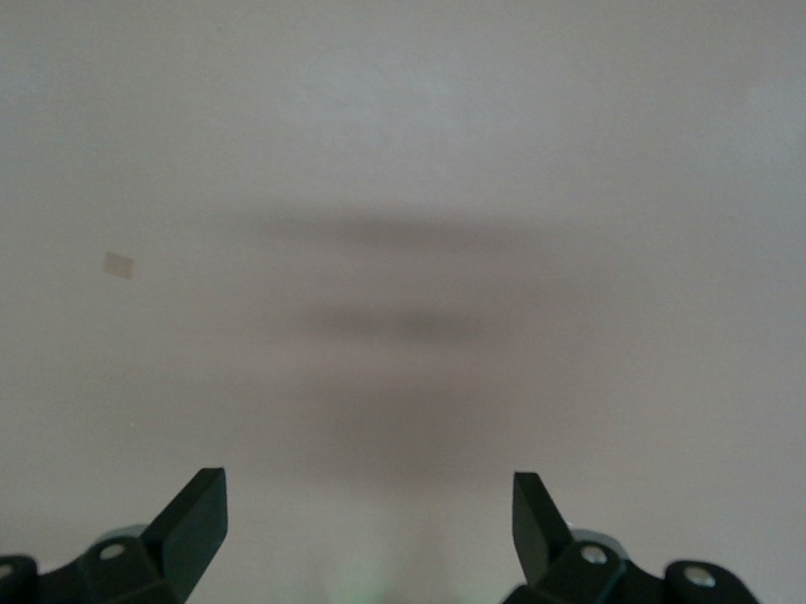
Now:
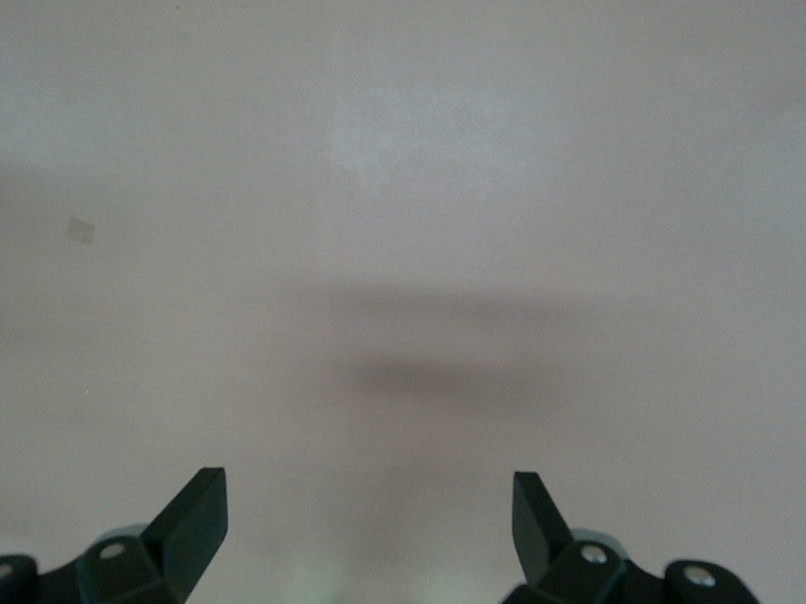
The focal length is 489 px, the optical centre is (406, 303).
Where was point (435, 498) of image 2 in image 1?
[478, 507]
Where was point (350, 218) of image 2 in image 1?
[403, 250]
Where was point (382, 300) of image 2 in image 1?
[433, 329]
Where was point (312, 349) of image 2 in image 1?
[363, 376]
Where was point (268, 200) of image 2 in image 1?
[320, 233]
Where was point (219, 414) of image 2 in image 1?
[269, 440]
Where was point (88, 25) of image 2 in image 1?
[121, 49]
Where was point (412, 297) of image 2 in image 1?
[463, 326]
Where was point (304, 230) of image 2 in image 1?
[356, 263]
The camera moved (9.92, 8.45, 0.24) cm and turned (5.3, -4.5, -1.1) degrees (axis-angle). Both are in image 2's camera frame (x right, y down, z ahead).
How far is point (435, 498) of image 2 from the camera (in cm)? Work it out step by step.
In image 1: (478, 507)
Lens distortion: small
Without the rotation = (478, 507) rotated by (-5.3, 4.5, 1.1) degrees = (517, 568)
Parallax in x = 517 − 435 = 82 px
Pixels from centre = 517 − 406 = 111 px
Depth = (focal length × move right − pixels from centre × move ahead) ÷ parallax = (489 × 9.92 − 111 × 0.24) ÷ 82 = (4850.88 − 26.64) ÷ 82 = 4824.24 ÷ 82 = 58.8 cm
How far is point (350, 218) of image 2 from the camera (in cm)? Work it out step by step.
In image 1: (403, 250)
Lens distortion: small
Without the rotation = (403, 250) rotated by (-5.3, 4.5, 1.1) degrees = (442, 296)
Parallax in x = 442 − 350 = 92 px
Pixels from centre = 442 − 406 = 36 px
Depth = (focal length × move right − pixels from centre × move ahead) ÷ parallax = (489 × 9.92 − 36 × 0.24) ÷ 92 = (4850.88 − 8.64) ÷ 92 = 4842.24 ÷ 92 = 52.6 cm
